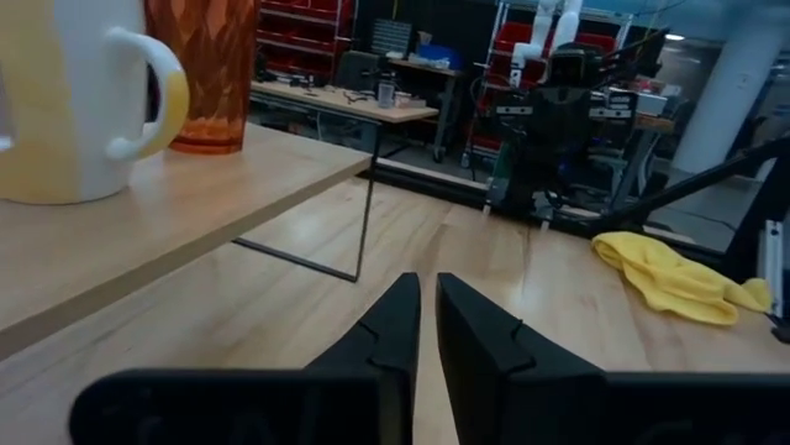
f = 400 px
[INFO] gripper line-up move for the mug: 5.8 inches left and 2.7 inches up
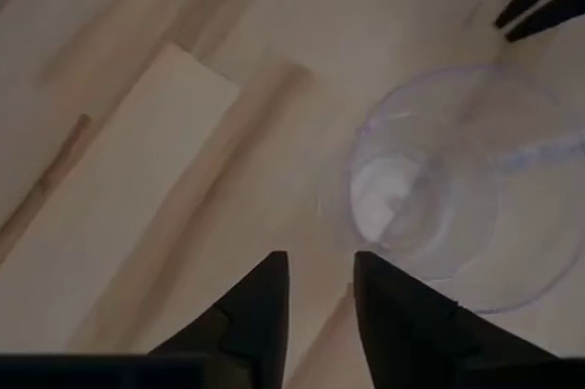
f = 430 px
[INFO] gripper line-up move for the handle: 4.8 inches right and 0.2 inches up
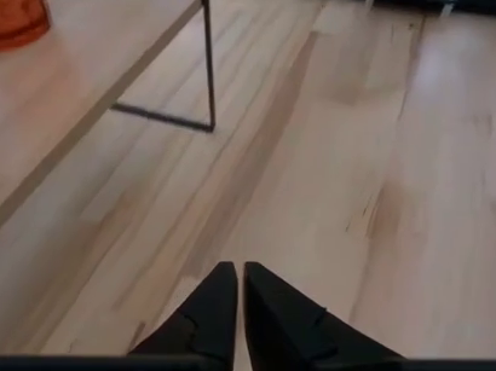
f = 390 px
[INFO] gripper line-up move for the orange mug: 5.9 inches left and 3.6 inches up
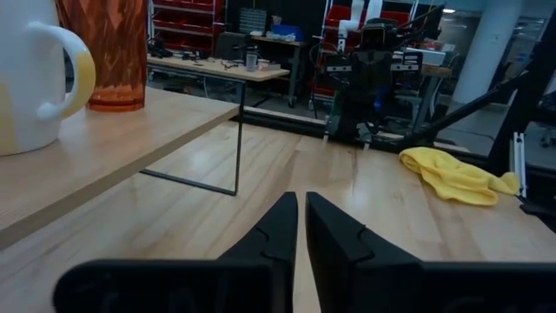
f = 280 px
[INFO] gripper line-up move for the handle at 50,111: 6.6 inches left and 0.8 inches up
